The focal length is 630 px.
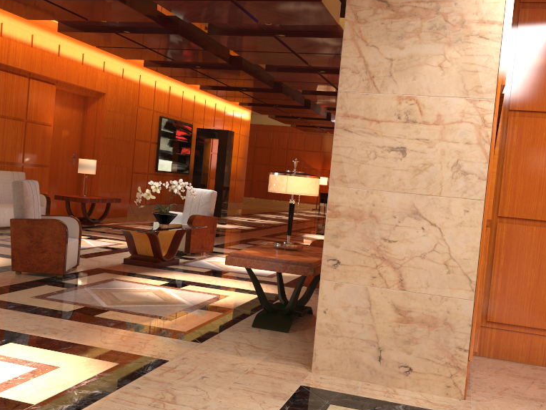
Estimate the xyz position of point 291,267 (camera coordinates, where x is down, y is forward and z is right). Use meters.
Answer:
(0.48, 4.84, 0.14)

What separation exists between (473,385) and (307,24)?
5600mm

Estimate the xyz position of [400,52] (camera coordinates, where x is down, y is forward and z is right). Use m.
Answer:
(-0.93, 3.87, 0.78)

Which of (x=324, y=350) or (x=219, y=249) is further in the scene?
(x=219, y=249)

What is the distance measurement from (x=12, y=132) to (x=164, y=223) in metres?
4.80

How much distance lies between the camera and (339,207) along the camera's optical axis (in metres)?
3.99

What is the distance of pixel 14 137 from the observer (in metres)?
11.3

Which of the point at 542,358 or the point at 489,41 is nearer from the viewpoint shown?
the point at 489,41

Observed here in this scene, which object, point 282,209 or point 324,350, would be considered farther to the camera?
point 282,209

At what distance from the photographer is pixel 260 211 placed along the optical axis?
76.2 ft

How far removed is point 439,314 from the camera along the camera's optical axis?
382cm

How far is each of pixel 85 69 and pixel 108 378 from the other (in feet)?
34.3

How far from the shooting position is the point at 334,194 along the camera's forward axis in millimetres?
4004

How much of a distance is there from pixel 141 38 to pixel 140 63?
17.2ft

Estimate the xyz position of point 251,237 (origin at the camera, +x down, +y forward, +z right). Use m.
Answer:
(0.66, 12.75, -0.42)

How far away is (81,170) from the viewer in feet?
40.1

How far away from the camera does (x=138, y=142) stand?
15.6 meters

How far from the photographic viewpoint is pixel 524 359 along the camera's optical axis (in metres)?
4.76

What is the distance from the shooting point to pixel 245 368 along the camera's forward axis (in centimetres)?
402

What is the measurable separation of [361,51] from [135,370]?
239 centimetres

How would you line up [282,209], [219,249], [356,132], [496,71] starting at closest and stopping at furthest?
[496,71], [356,132], [219,249], [282,209]

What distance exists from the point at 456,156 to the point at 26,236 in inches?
177

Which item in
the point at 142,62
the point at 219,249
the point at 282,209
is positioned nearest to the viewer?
the point at 219,249
